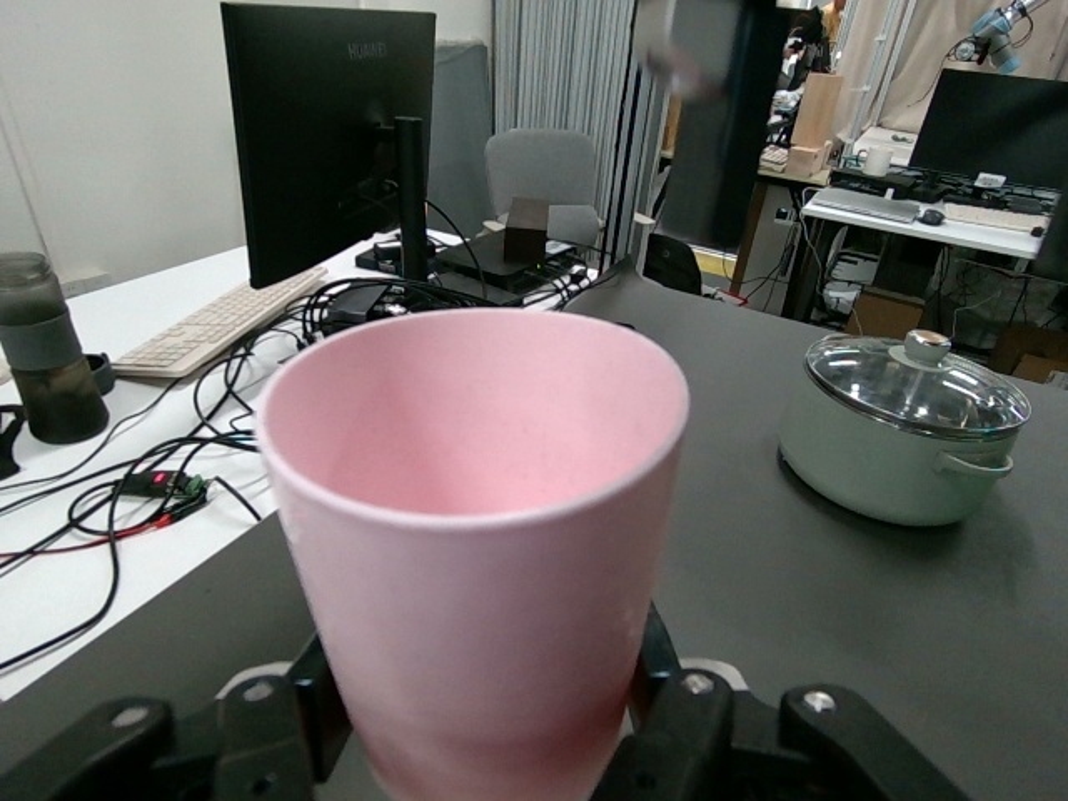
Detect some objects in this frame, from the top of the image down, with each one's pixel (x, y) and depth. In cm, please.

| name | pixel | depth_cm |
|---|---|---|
| black computer monitor | [332, 107] | 84.9 |
| black computer monitor | [1015, 129] | 205.6 |
| white mug | [875, 159] | 230.3 |
| gray office chair | [558, 167] | 222.1 |
| silver laptop | [835, 197] | 216.9 |
| white keyboard | [978, 216] | 208.6 |
| black box | [526, 227] | 121.0 |
| cardboard box | [876, 312] | 274.4 |
| white keyboard | [189, 344] | 94.5 |
| dark water bottle | [50, 371] | 72.5 |
| pot with glass lid | [913, 431] | 65.2 |

